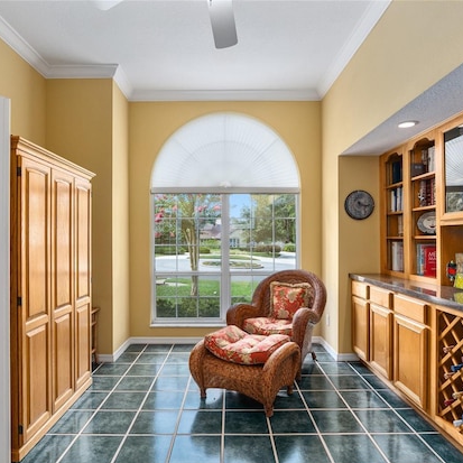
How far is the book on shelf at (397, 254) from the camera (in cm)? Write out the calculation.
Opposite edges: (396, 241), (397, 271)
True size ≈ 31.5 cm
Size in the image = √((397 − 396)² + (271 − 241)²) = 30 px
Focal length ≈ 370 px
Depth = focal length × true size ÷ size in the image = 370 × 31.5 ÷ 30 = 388.5 cm
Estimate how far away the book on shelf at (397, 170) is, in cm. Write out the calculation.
Opposite edges: (397, 161), (397, 183)
True size ≈ 23.1 cm
Size in the image = 183 − 161 = 22 px
Depth = focal length × true size ÷ size in the image = 370 × 23.1 ÷ 22 = 388.5 cm
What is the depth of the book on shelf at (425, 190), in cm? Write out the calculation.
Opposite edges: (425, 179), (425, 206)
True size ≈ 24.7 cm
Size in the image = 206 − 179 = 27 px
Depth = focal length × true size ÷ size in the image = 370 × 24.7 ÷ 27 = 338.5 cm
